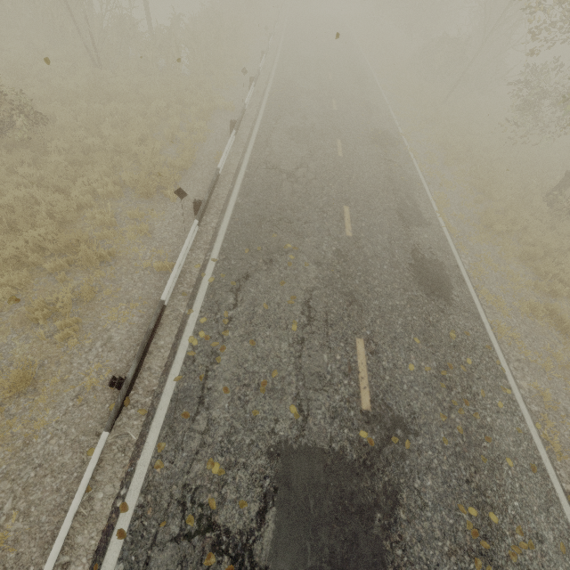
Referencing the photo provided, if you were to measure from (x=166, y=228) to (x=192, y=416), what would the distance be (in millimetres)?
5058

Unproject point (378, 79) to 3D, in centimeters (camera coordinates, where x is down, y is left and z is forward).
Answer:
(-1523, -690, 2114)

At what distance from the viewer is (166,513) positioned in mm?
4023

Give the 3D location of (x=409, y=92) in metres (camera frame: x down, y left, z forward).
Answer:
(-14.02, -9.03, 20.72)

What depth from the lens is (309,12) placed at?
33312 millimetres

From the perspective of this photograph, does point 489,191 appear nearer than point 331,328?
No

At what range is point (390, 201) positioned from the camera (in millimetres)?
10227

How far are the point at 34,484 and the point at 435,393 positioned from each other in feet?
22.8

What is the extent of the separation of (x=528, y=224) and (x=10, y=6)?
25.8m

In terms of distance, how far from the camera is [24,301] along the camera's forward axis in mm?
5816

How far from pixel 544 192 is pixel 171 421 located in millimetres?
17781

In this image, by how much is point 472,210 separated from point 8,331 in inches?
576

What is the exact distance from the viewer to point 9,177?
820 centimetres

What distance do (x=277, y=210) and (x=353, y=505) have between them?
7280 millimetres

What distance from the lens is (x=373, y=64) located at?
24.0 metres

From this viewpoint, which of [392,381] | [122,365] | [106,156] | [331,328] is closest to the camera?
[122,365]

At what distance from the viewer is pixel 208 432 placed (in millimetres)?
4723

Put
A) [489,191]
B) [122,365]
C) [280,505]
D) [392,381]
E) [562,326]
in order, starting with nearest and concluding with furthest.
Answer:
[280,505], [122,365], [392,381], [562,326], [489,191]

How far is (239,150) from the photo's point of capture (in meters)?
11.0

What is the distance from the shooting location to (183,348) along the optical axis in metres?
5.59

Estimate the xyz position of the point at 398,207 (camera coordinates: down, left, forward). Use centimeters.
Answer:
(-273, -402, 1009)

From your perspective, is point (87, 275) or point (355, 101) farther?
point (355, 101)

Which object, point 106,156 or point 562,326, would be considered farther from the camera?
point 106,156
